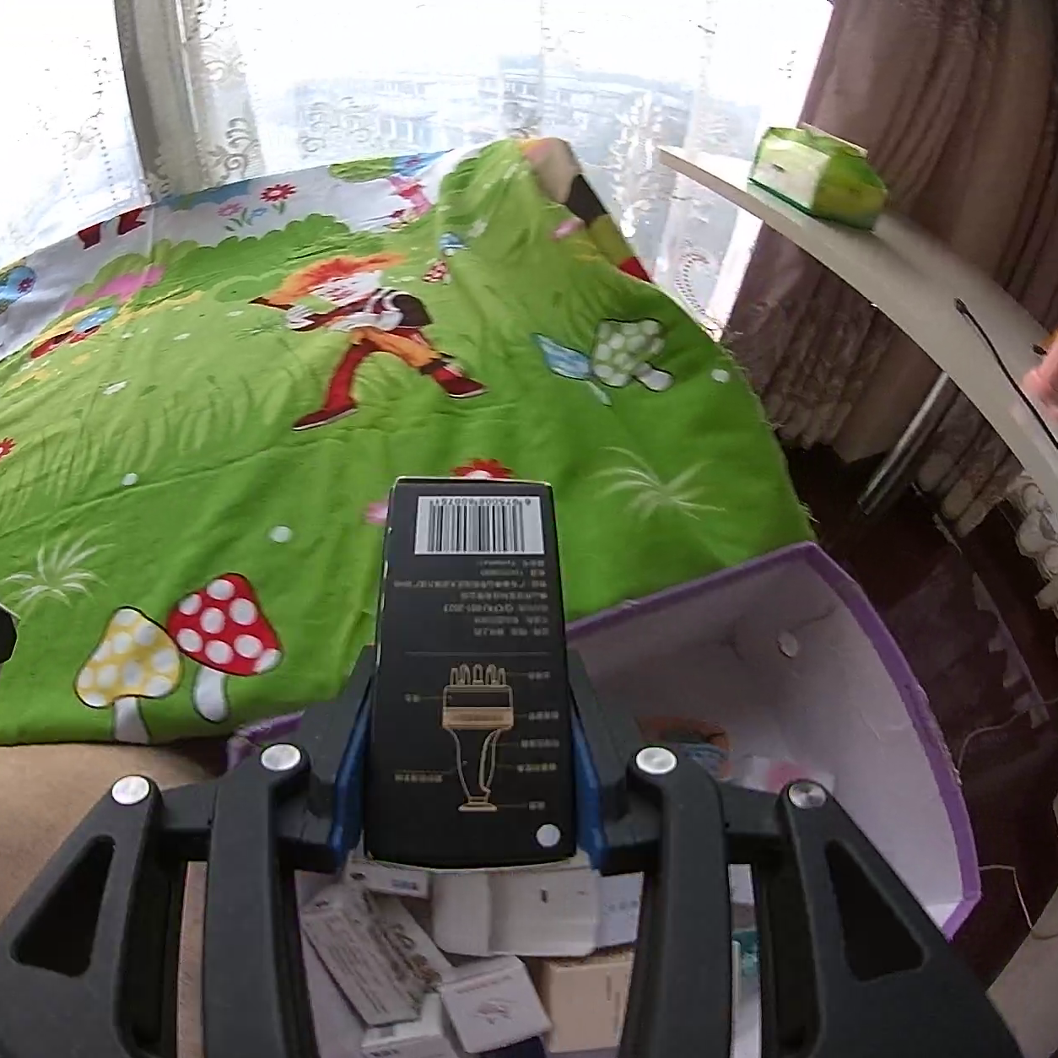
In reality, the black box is 3.6 centimetres wide.
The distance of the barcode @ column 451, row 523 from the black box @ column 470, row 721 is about 4.3 centimetres.
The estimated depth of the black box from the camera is 9.0 centimetres.
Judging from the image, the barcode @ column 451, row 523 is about 2.7 centimetres long.
